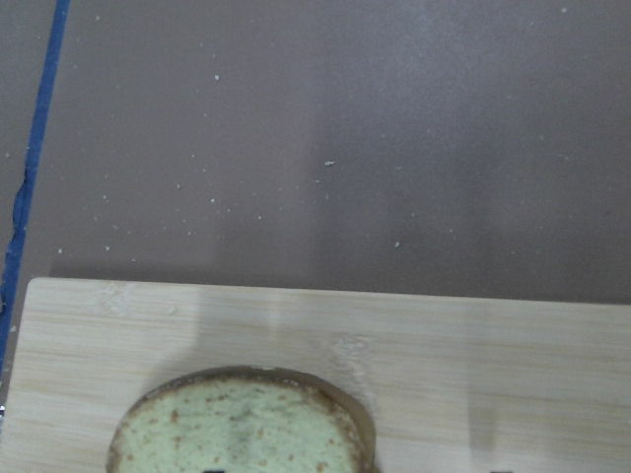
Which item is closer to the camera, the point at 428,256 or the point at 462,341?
the point at 462,341

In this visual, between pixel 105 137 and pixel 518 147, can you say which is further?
pixel 105 137

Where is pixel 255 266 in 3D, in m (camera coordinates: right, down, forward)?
(-0.029, 0.015, 0.218)

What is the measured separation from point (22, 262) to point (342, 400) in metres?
0.191

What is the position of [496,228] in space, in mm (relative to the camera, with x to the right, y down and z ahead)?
(79, -3, 199)

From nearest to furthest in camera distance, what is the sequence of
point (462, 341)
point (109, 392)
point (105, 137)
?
point (462, 341) → point (109, 392) → point (105, 137)

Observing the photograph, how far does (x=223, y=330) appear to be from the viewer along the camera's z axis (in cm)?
19.8

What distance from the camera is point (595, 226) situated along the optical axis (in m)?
0.191

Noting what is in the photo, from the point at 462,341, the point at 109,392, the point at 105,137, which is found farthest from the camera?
the point at 105,137

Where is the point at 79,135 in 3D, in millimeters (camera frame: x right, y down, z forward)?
(-134, -56, 257)

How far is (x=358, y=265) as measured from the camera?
208mm

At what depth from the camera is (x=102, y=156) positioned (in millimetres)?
250

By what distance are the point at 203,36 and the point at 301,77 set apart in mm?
65

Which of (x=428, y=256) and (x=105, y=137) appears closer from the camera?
(x=428, y=256)

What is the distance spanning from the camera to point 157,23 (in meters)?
0.262

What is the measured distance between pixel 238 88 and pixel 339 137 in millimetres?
63

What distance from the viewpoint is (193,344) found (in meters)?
0.199

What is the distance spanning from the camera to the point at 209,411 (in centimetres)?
17.0

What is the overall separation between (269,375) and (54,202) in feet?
0.542

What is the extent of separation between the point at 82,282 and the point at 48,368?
0.042 metres

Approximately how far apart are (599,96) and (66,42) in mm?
291

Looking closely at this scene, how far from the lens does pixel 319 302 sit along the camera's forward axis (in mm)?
194

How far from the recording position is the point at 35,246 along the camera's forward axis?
0.247m
